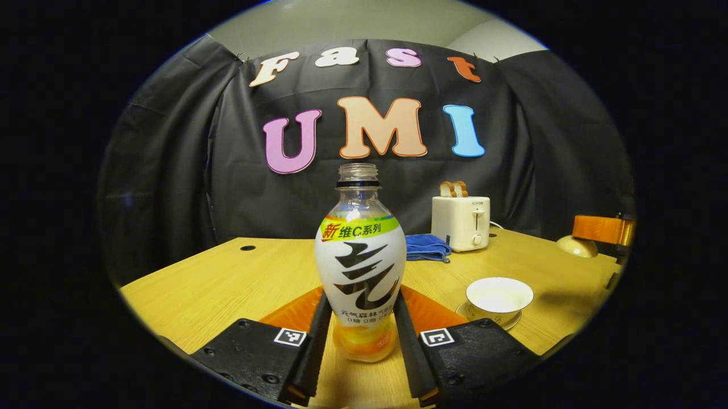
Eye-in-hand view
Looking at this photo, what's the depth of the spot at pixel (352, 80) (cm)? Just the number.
64.2
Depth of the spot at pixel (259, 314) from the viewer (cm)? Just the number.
17.8
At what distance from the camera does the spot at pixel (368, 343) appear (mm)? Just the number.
104
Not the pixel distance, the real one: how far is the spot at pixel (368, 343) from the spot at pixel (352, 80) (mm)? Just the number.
948
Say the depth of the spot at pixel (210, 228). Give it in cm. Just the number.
56.9
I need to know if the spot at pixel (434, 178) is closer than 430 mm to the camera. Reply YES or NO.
NO
